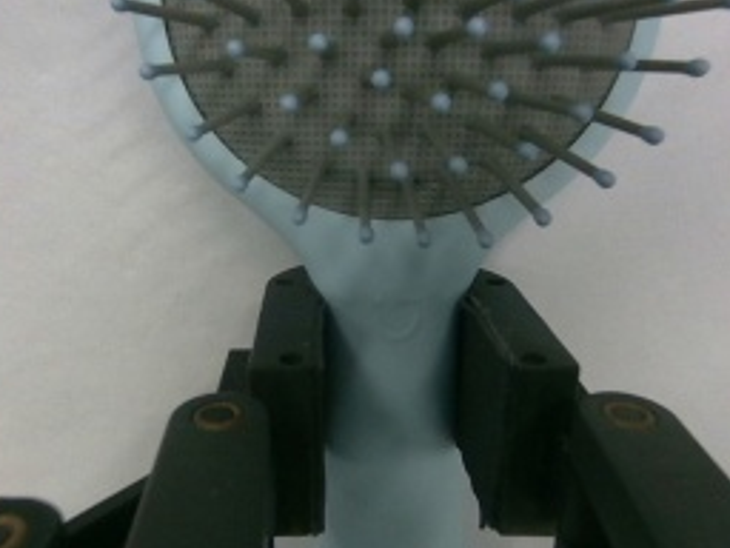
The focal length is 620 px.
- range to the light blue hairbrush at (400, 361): 3 inches
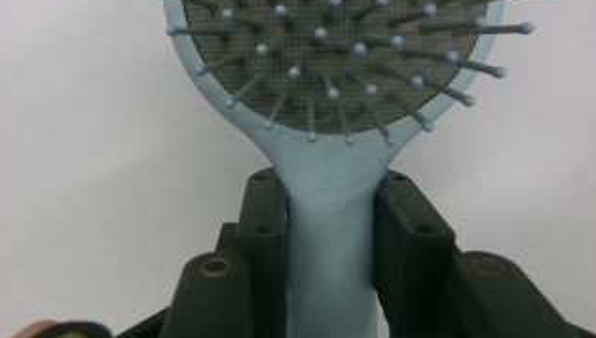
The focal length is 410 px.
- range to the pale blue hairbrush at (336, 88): 3 inches
